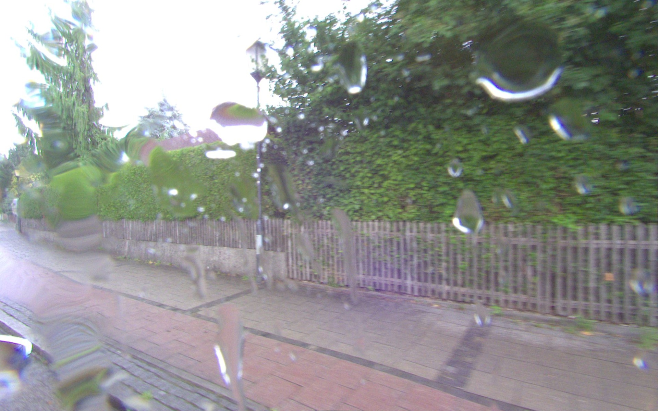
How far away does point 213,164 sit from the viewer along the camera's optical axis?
22.6 ft

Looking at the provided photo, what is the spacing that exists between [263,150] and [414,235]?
318cm

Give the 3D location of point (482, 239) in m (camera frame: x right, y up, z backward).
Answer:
(1.89, -0.33, -4.15)

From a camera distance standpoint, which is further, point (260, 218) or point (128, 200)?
point (128, 200)

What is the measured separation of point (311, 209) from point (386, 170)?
1448 millimetres

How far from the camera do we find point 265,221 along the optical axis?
623 centimetres

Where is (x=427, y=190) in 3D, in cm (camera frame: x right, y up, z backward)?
(135, 28, -461)

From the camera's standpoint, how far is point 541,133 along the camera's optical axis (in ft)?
12.8

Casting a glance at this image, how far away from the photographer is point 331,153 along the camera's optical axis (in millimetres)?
5309

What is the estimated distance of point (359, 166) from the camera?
5148 mm

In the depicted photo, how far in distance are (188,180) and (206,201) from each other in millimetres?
799

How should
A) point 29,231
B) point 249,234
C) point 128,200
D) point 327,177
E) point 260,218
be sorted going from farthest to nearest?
point 29,231
point 128,200
point 249,234
point 260,218
point 327,177

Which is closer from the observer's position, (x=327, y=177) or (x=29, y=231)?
(x=327, y=177)

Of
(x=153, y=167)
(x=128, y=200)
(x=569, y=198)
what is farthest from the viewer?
(x=128, y=200)

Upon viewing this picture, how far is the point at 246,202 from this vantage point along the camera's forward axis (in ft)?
21.1

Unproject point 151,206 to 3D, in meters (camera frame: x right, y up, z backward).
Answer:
(-4.56, 0.13, -8.62)

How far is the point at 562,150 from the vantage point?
3716 millimetres

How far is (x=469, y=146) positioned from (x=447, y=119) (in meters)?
0.43

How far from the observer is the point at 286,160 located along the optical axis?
701 centimetres

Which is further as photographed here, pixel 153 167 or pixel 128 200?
pixel 128 200

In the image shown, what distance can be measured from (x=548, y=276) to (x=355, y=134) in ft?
10.3

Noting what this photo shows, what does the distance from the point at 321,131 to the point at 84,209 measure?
32.9 feet

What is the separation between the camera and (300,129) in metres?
5.49
